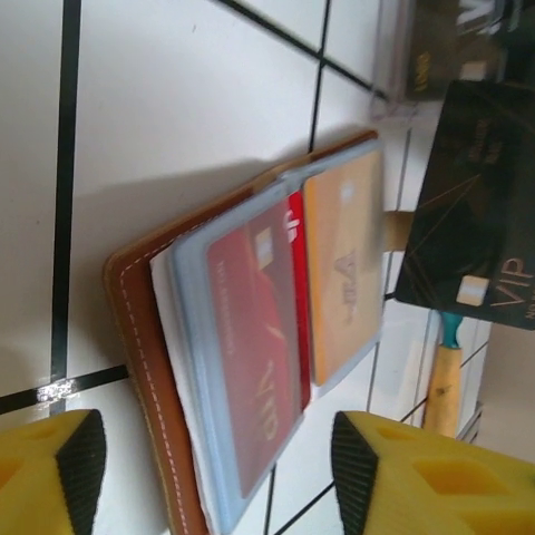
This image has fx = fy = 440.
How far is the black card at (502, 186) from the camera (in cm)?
15.8
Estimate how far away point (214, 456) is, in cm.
12.1
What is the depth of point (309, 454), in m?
0.21
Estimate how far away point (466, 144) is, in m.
0.16
